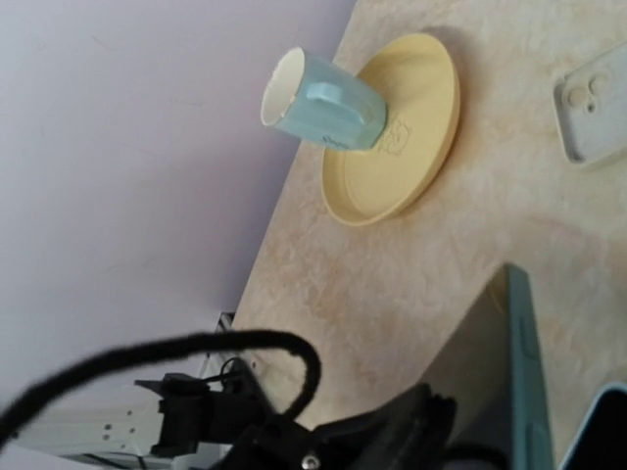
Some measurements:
At what distance from the camera does the point at column 314, row 74 appear? A rough figure will do.
about 44cm
Camera-to-point at column 221, row 366 range? A rough figure will do.
about 71cm
What distance separates the point at column 605, row 241 from the camera? A rough figure will do.
about 28cm
